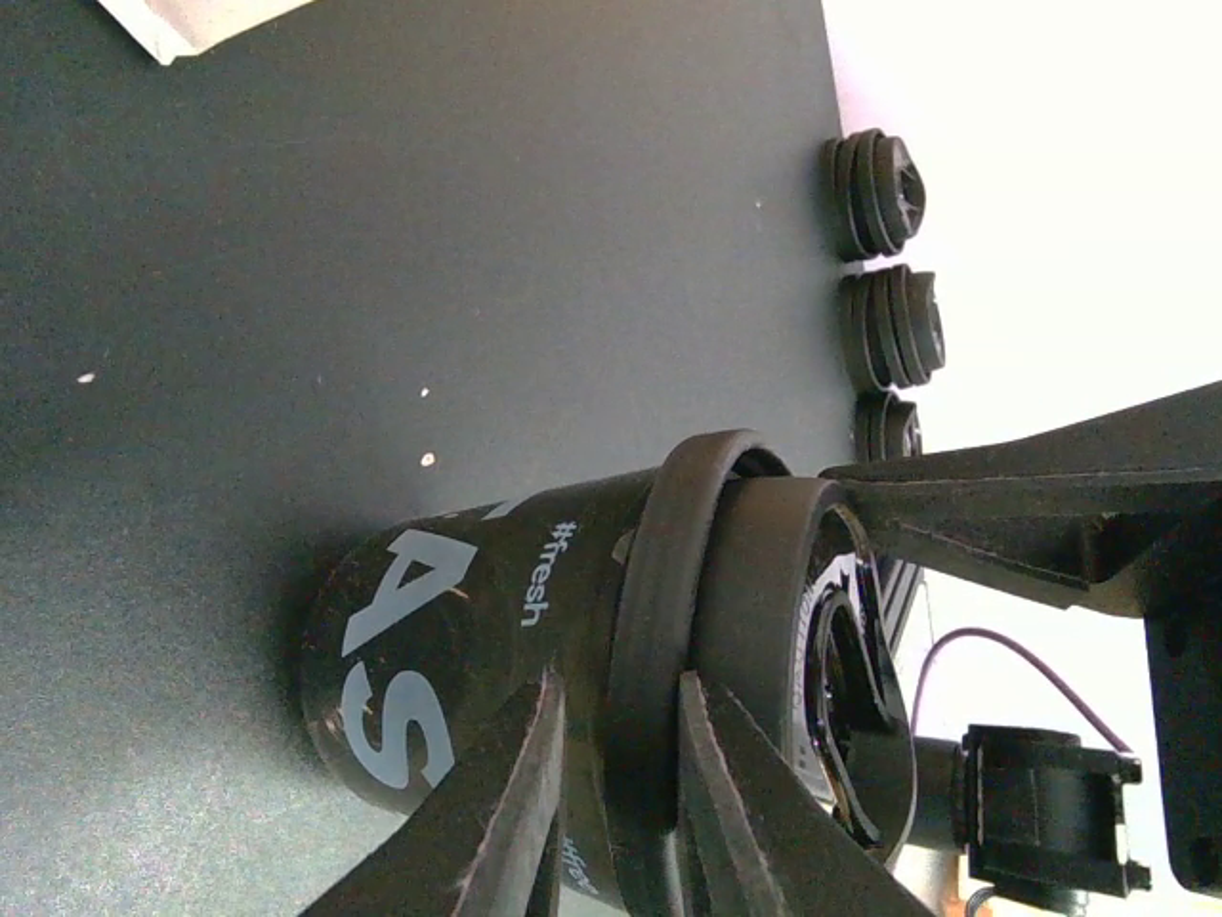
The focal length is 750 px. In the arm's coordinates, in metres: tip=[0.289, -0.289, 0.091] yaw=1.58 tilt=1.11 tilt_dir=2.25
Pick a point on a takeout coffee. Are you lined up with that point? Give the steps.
Takeout coffee: at (480, 612)
Going straight down, the gripper lands at: (497, 706)
Offset right in the image ≈ 0.005 m, after correcting for the viewing angle (in raw pixels, the point is left of the landing spot)
Offset up in the image ≈ 0.012 m
Image right, in the arm's axes = (cos(yaw), sin(yaw)) = (cos(1.58), sin(1.58)) = (-0.009, 1.000)
Image up, in the arm's axes = (-sin(yaw), cos(yaw)) = (-1.000, -0.009)
Move = offset right * image right + offset up * image up = 0.005 * (-0.009, 1.000) + 0.012 * (-1.000, -0.009) = (-0.012, 0.005) m
New position = tip + move = (0.289, -0.289) + (-0.012, 0.005) = (0.277, -0.284) m
Distance to move = sqrt((-0.012)^2 + 0.005^2) = 0.013 m
Lined up (within 0.02 m)? 0.013 < 0.02, so yes
